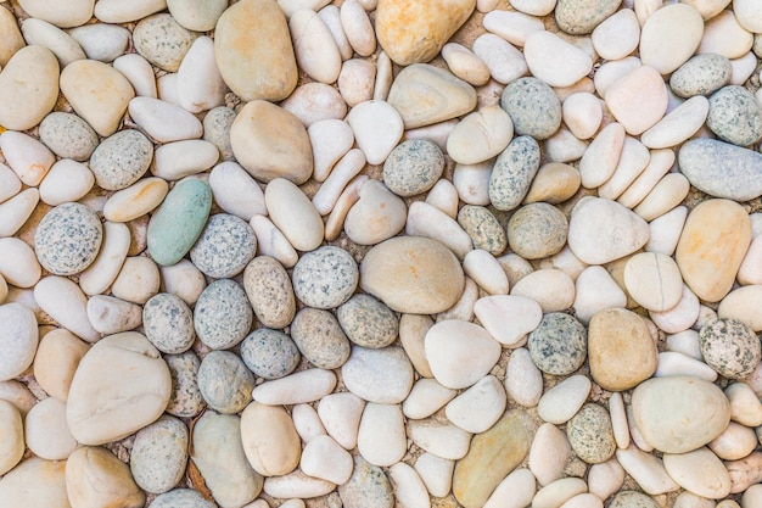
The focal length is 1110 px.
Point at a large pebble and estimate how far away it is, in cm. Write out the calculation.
Pixel: (118, 383)
Opposite edges: (77, 440), (151, 345)
Size in the image = sqrt((151 - 77)^2 + (440 - 345)^2) = 120 px
True size: about 4.9 cm
Depth = focal length * true size / size in the image = 1110 * 4.9 / 120 = 45.3 cm
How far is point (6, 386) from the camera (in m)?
0.46
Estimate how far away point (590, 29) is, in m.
0.49
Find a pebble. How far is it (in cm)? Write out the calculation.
Pixel: (711, 252)
Opposite edges: (701, 299), (724, 200)
Size in the image = sqrt((724 - 701)^2 + (299 - 200)^2) = 102 px
True size: about 4.3 cm
Depth = focal length * true size / size in the image = 1110 * 4.3 / 102 = 46.8 cm
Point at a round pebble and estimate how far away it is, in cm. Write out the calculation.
Pixel: (68, 239)
Opposite edges: (49, 271), (88, 207)
Size in the image = sqrt((88 - 49)^2 + (271 - 207)^2) = 75 px
True size: about 3.1 cm
Depth = focal length * true size / size in the image = 1110 * 3.1 / 75 = 45.9 cm
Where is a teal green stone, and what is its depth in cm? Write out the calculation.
Pixel: (179, 221)
Opposite edges: (157, 262), (201, 180)
Size in the image = sqrt((201 - 157)^2 + (262 - 180)^2) = 93 px
True size: about 3.9 cm
Depth = focal length * true size / size in the image = 1110 * 3.9 / 93 = 46.5 cm
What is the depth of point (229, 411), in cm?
46.5
